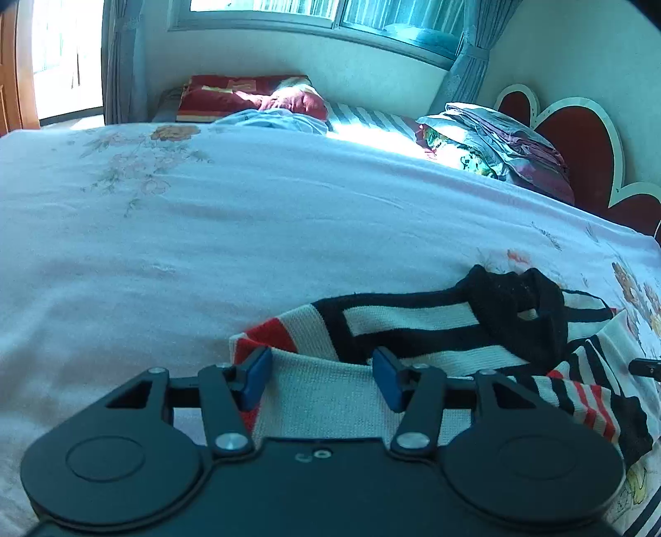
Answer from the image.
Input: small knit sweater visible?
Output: Yes.
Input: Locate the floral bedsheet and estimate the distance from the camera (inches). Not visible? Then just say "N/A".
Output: x=206, y=247, 8.2 inches
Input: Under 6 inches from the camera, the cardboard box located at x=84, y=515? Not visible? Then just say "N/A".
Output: N/A
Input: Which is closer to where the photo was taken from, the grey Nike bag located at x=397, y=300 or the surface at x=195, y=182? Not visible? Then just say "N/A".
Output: N/A
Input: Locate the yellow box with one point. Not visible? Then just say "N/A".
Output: N/A
